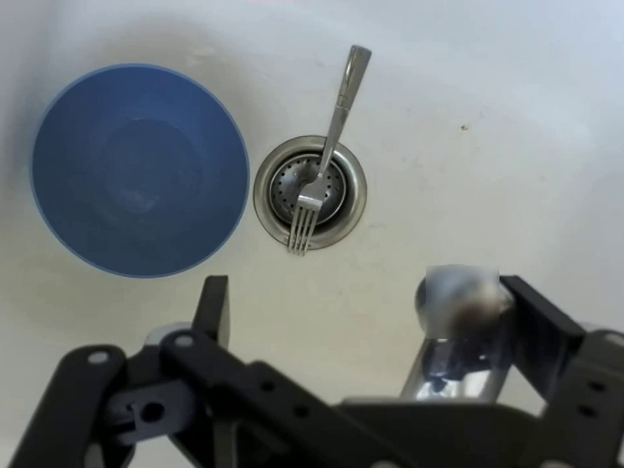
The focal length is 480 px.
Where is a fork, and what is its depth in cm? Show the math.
Pixel: (313, 192)
Endpoints: (292, 252), (363, 48)
Span in the image = sqrt((363 - 292)^2 + (252 - 48)^2) = 216 px
Actual span ≈ 20.5 cm
Distance = focal length * actual span / span in the image = 480 * 20.5 / 216 = 45.6 cm
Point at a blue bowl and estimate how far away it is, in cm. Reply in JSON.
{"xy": [138, 172], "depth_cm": 44.5}
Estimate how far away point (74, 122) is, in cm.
39.5
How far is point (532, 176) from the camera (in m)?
0.481
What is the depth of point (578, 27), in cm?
43.1
